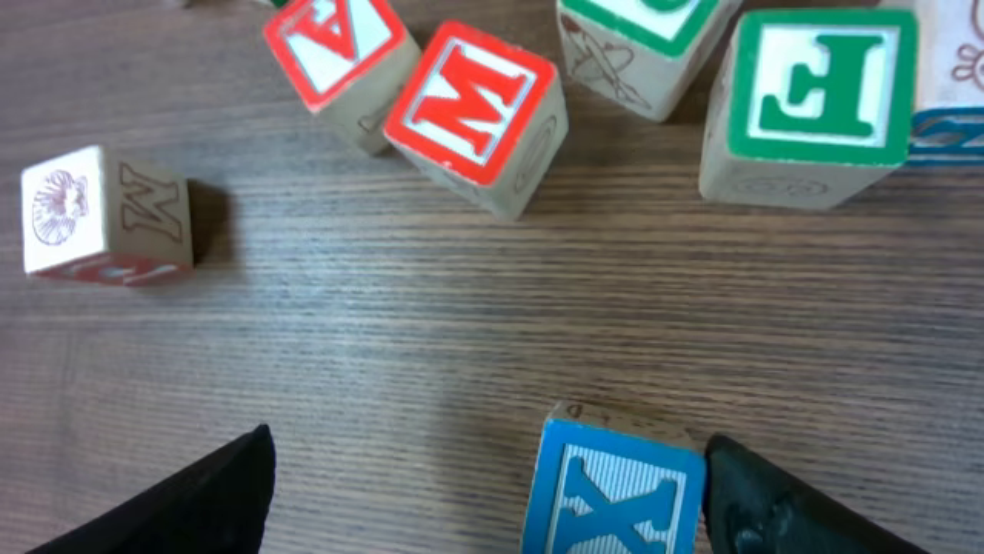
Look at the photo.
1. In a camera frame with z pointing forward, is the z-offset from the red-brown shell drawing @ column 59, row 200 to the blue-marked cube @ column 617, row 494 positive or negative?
Negative.
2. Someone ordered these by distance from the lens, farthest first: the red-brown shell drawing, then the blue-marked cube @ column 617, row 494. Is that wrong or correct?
Correct.
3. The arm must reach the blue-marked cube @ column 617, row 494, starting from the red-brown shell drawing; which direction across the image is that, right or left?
Right.
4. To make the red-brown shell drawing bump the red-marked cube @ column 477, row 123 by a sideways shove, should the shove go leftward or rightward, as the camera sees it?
Rightward.
